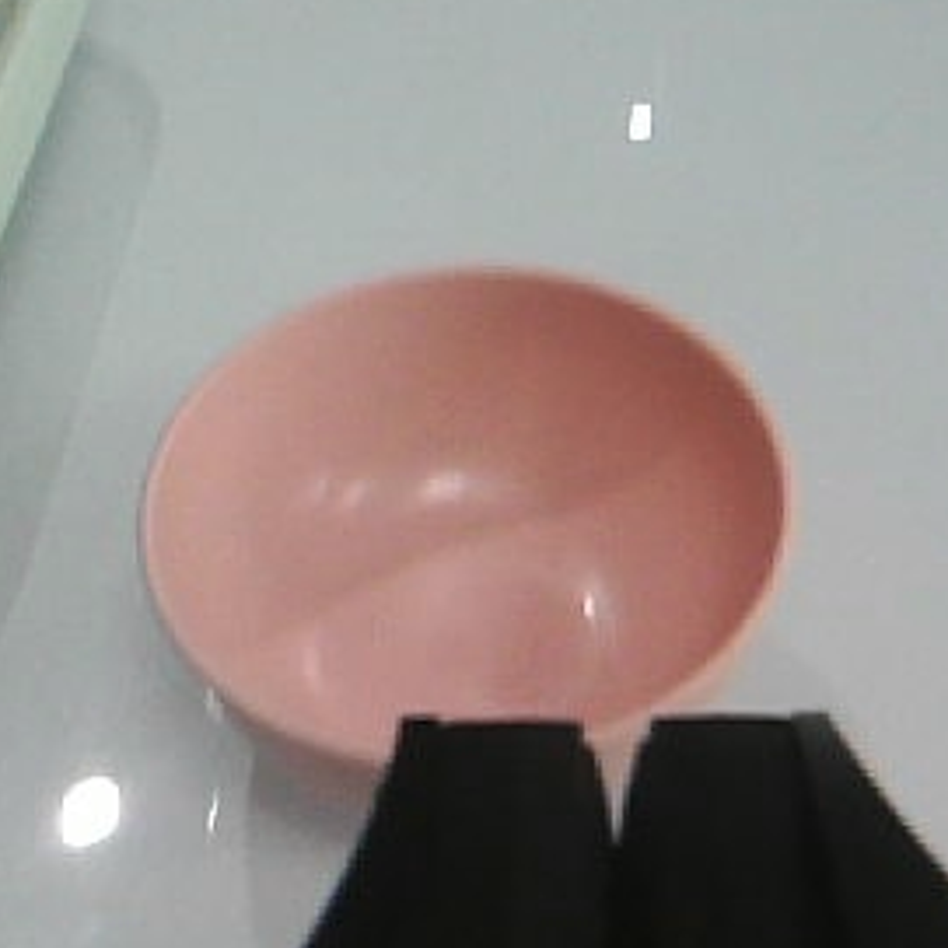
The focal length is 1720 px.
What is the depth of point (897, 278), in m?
0.504
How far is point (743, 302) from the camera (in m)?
0.495
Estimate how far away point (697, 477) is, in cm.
38.5
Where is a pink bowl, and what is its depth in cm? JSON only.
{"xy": [467, 494], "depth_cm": 40.4}
